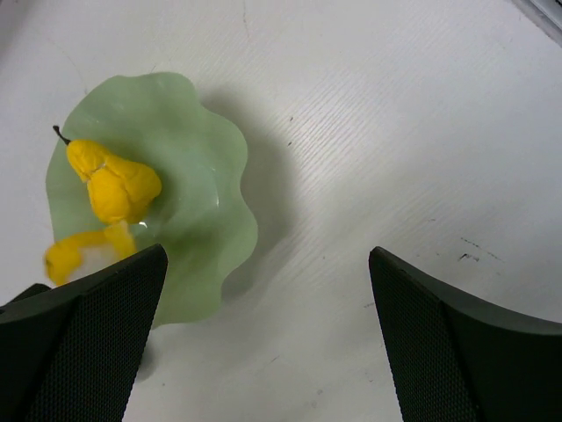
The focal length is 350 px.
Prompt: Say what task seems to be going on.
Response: Handling items at a green dish

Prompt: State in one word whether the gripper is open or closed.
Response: Open

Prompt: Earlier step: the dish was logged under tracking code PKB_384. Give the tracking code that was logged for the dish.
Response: PKB_384

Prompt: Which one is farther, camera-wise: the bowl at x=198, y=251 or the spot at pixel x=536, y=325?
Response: It's the bowl at x=198, y=251.

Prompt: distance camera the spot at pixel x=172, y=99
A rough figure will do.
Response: Approximately 0.30 m.

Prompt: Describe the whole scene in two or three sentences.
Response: A pale green dish with a wavy rim sits on a whitish, scuffed surface, holding a yellow pear-shaped item with a dark stem. Another yellow and whitish item is partly hidden behind the dark finger on the left. A second dark finger reaches in from the lower right.

